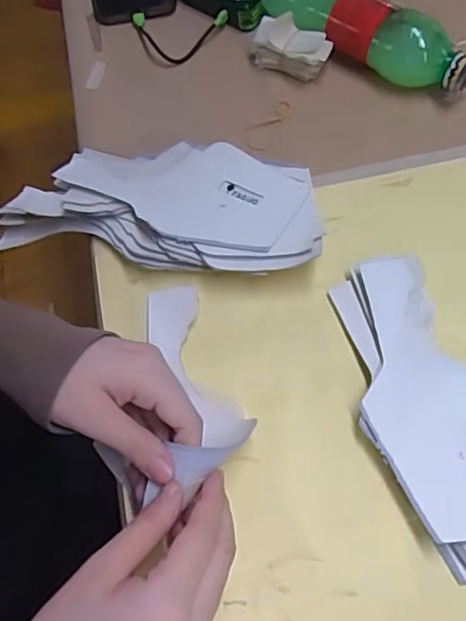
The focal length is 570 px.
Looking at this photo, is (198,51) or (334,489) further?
(198,51)

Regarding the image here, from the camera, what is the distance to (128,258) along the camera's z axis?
0.425 metres

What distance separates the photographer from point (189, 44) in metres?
0.545

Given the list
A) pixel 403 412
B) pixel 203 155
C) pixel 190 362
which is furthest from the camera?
pixel 203 155

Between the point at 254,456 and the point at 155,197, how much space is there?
8.02 inches

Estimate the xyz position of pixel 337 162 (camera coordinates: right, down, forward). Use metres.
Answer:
(0.088, -0.125, 0.470)

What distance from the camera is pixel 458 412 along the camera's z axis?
349 millimetres

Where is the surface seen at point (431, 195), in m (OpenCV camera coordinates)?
(0.159, -0.092, 0.442)

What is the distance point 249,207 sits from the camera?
42.9 cm

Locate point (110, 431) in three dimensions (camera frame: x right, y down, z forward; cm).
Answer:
(-6.6, 6.5, 31.6)

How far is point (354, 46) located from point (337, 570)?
422 millimetres

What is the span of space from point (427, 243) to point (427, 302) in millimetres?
53

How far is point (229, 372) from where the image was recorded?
0.395 metres

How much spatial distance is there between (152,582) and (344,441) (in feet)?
0.493

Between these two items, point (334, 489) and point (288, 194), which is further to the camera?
point (288, 194)

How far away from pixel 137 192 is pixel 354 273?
17.6 centimetres

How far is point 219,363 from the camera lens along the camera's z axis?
0.398m

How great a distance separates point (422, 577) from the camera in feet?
1.081

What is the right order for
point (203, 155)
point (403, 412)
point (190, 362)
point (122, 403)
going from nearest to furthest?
point (122, 403)
point (403, 412)
point (190, 362)
point (203, 155)

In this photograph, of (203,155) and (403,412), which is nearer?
(403,412)

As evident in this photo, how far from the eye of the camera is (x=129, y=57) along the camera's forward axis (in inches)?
21.00

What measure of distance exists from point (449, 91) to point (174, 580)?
42.2 centimetres

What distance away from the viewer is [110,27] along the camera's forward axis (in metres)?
0.549
